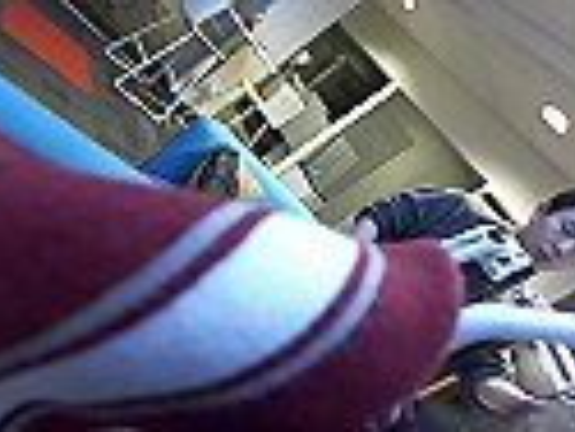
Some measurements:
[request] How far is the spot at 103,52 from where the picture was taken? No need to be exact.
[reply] Roughly 3.07 m from the viewpoint.
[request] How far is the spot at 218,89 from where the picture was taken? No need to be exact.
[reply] Roughly 3.43 m from the viewpoint.
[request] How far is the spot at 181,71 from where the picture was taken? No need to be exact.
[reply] Roughly 3.36 m from the viewpoint.
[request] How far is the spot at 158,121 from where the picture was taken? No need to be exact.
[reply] Roughly 3.13 m from the viewpoint.
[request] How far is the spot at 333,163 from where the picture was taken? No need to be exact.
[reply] Roughly 3.96 m from the viewpoint.
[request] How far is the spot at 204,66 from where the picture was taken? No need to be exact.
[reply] Roughly 3.32 m from the viewpoint.
